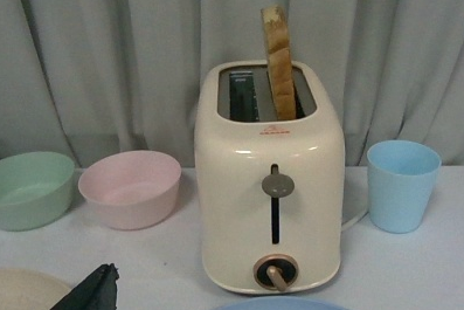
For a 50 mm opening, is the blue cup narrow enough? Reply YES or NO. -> NO
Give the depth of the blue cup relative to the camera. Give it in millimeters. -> About 452 mm
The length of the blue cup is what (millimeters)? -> About 98 mm
